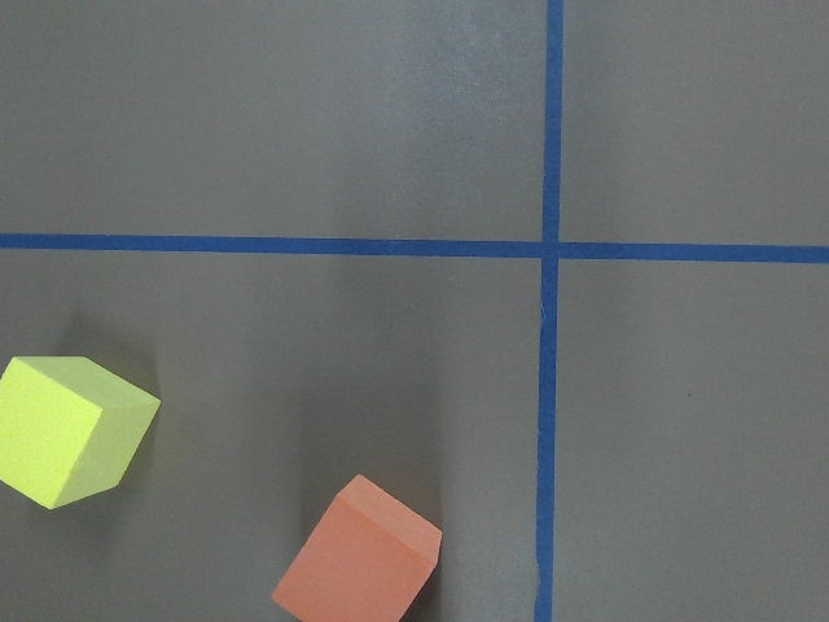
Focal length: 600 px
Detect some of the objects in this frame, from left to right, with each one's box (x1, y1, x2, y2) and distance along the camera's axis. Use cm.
- yellow cube: [0, 356, 161, 509], 32.1 cm
- orange cube: [272, 476, 442, 622], 29.7 cm

